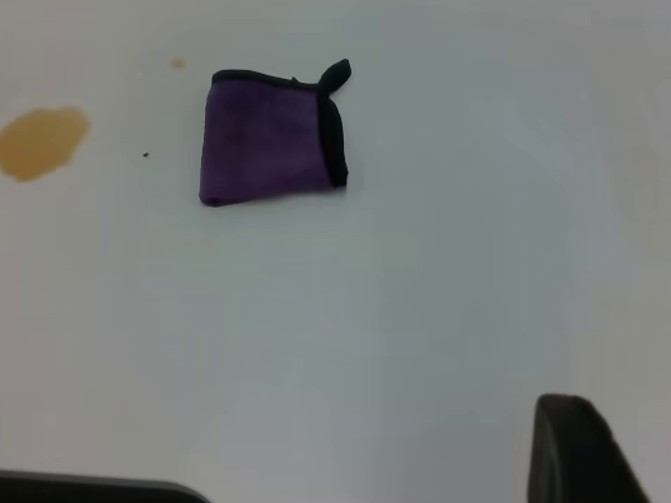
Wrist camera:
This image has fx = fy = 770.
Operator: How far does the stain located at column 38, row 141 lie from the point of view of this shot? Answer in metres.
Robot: 0.588 metres
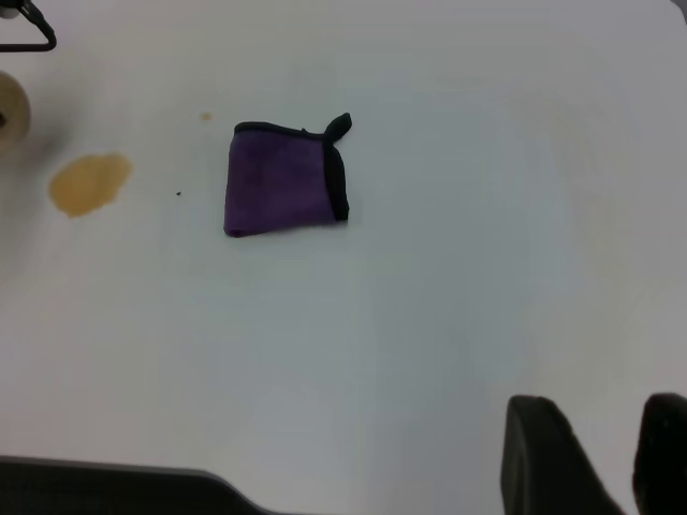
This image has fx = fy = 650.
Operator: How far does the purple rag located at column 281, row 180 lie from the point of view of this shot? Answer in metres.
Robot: 0.572 metres
